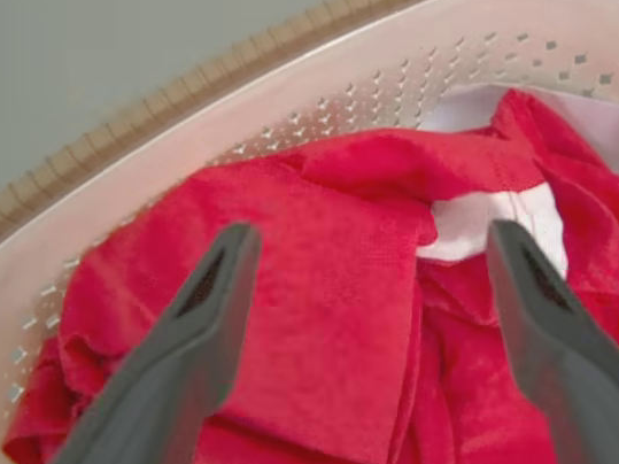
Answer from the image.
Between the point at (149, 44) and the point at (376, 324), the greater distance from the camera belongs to the point at (149, 44).
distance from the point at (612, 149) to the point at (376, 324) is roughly 12.9 centimetres
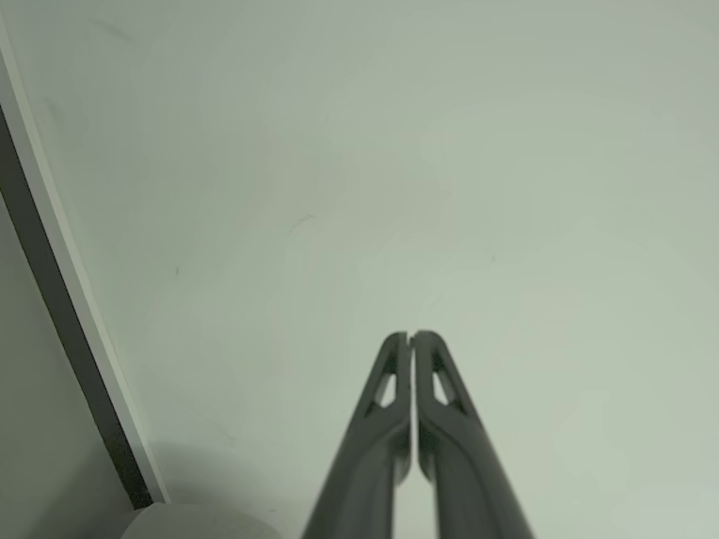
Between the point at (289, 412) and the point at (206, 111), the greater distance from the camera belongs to the point at (289, 412).
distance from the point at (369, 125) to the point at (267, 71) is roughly 12.2 centimetres
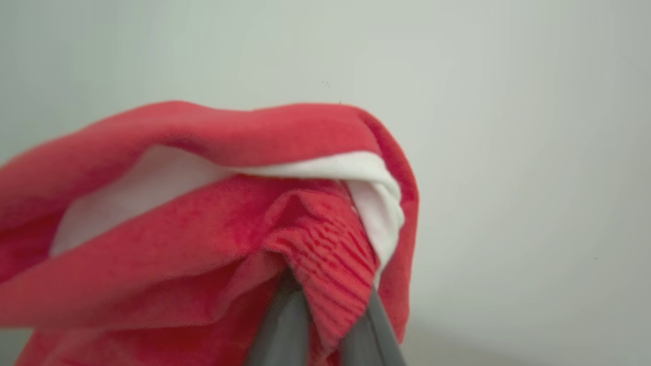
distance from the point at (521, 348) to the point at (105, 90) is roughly 84.2 centimetres
